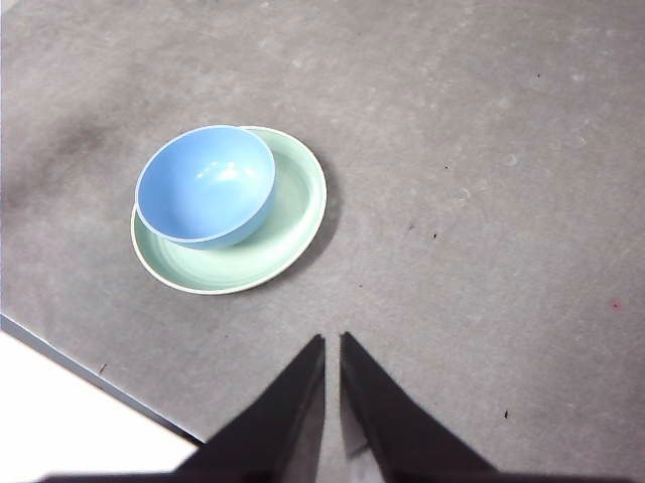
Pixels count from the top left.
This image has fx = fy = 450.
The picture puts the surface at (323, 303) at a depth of 42 cm.
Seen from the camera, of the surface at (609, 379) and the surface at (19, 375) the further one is the surface at (19, 375).
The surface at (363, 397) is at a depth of 9 cm.
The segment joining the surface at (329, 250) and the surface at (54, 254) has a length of 29 cm.
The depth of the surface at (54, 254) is 48 cm.
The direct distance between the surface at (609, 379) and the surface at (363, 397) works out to 35 cm.
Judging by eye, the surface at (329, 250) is 44 cm from the camera.
